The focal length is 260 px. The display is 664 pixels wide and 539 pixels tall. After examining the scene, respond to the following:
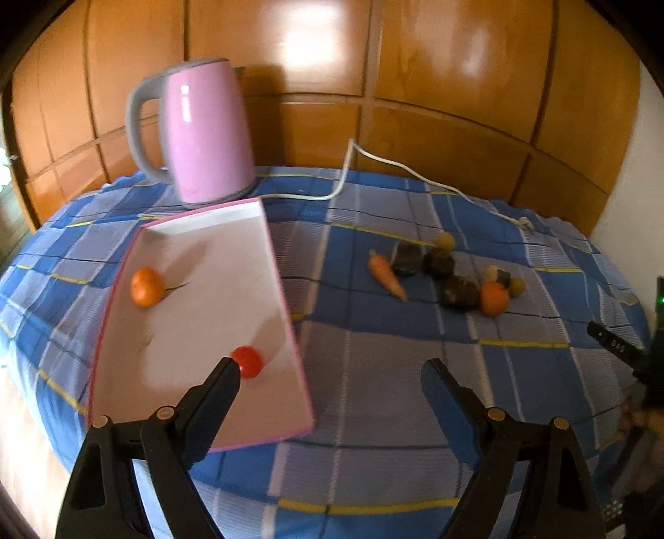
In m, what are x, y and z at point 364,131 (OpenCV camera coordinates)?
(0.069, -0.313, 0.434)

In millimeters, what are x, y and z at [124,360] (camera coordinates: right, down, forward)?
(-198, 69, 179)

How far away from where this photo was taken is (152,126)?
42.4cm

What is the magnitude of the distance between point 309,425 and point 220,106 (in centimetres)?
39.2

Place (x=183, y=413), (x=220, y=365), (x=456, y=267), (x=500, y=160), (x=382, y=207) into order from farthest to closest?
1. (x=500, y=160)
2. (x=382, y=207)
3. (x=456, y=267)
4. (x=220, y=365)
5. (x=183, y=413)

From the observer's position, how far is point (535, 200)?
45.8 centimetres

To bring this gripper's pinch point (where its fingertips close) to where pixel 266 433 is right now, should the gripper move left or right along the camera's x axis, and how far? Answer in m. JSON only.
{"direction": "left", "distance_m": 0.045}

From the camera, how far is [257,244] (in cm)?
29.6

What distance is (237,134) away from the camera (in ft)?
1.03

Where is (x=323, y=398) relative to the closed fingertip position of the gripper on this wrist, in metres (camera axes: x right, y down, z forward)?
(-0.004, 0.047, 0.049)

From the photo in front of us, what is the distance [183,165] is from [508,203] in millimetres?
681

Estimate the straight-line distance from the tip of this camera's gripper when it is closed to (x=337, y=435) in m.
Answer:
0.07

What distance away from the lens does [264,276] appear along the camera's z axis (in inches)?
10.25

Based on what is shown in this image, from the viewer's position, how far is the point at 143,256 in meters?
0.28

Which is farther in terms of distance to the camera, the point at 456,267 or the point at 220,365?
the point at 456,267

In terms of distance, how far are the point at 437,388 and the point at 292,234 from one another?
264 millimetres

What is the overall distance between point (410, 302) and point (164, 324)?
25.3cm

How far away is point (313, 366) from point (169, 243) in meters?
0.26

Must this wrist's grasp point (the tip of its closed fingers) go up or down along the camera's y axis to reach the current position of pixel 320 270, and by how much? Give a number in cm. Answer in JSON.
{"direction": "up", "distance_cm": 5.5}

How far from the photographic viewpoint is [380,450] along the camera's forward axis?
151 mm

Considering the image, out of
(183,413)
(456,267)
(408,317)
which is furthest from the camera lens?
(456,267)

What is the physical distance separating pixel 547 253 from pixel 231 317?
497 millimetres

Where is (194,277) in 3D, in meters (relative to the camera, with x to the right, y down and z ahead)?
(-0.152, -0.012, 0.257)

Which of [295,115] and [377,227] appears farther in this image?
[295,115]

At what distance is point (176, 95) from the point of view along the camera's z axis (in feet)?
0.74

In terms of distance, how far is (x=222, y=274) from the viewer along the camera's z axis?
261mm

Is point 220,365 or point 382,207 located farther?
point 382,207
